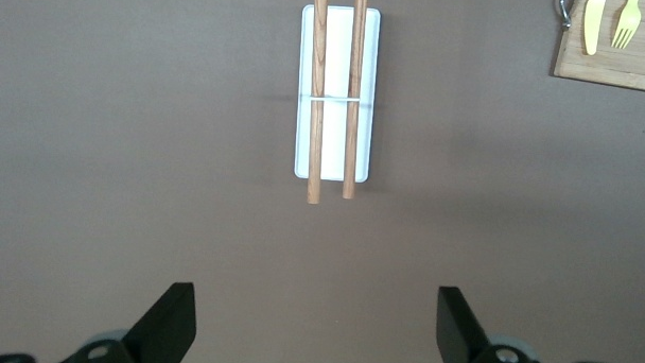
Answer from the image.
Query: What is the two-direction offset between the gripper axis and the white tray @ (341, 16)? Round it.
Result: 1 cm right / 21 cm up.
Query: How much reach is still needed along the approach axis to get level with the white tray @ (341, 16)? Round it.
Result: 39 cm forward.
